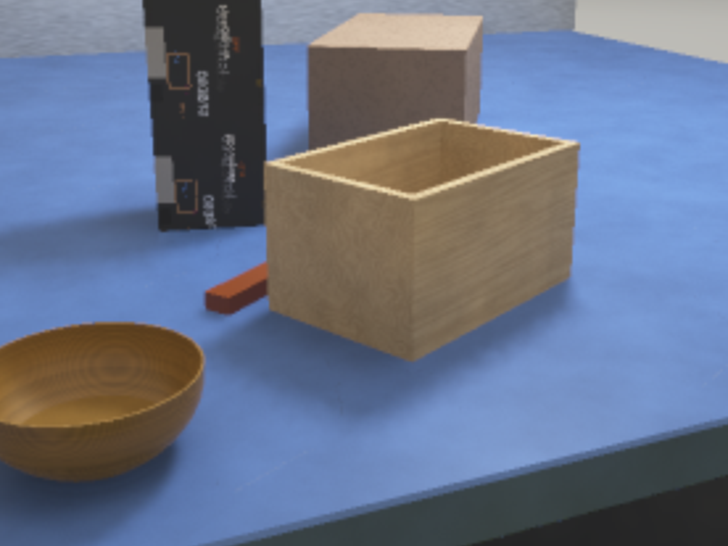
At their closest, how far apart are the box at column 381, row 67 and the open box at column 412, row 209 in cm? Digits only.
17.8
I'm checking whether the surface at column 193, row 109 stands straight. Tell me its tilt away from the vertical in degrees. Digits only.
0
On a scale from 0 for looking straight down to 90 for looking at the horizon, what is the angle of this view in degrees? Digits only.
69
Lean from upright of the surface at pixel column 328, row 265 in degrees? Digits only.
0
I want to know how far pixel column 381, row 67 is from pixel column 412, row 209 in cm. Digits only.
36.4
